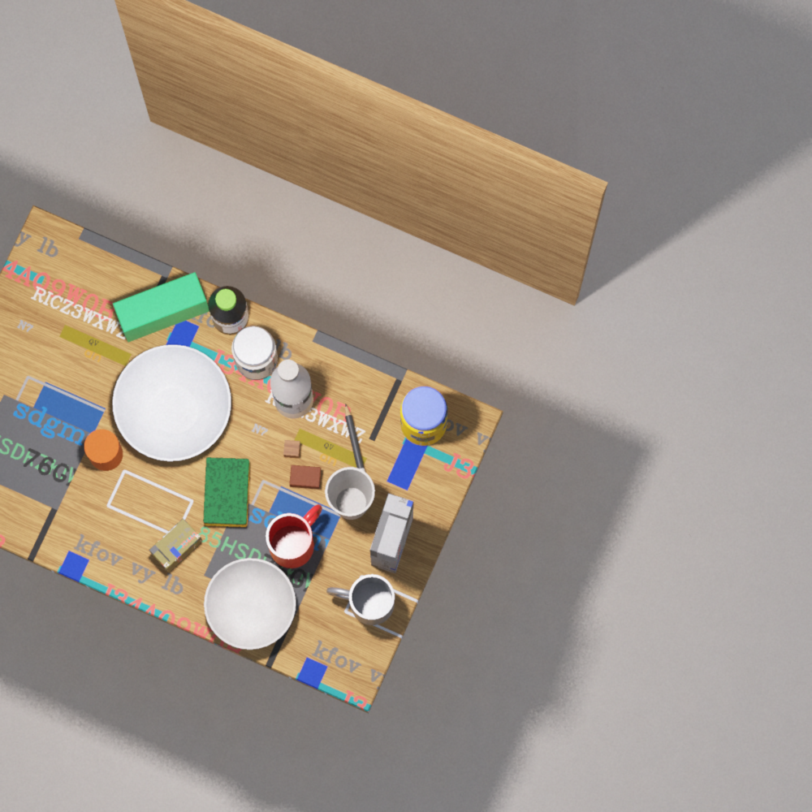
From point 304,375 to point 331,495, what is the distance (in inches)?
7.75

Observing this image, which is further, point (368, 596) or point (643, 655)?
point (643, 655)

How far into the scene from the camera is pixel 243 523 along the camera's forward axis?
460.8cm

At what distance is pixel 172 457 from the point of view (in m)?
4.61

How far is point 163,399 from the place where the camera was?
4.67 metres

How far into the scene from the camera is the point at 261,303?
17.483 ft

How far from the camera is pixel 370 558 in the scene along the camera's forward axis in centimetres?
454.3

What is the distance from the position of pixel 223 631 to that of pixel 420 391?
46.7 cm

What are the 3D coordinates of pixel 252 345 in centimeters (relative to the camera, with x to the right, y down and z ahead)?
(-23.1, -9.1, 457.9)

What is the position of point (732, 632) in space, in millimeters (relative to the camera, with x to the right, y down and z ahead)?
(558, 389, 5222)

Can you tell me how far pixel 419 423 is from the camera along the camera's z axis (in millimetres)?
4533

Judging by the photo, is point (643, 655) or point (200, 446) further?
point (643, 655)

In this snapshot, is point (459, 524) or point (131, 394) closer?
point (131, 394)

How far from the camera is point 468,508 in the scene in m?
5.26

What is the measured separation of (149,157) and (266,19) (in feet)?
1.07

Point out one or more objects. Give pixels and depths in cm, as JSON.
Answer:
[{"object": "bottle", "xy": [228, 310], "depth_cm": 458.7}]

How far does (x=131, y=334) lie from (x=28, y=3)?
1.02 m

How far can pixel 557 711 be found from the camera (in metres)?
5.20
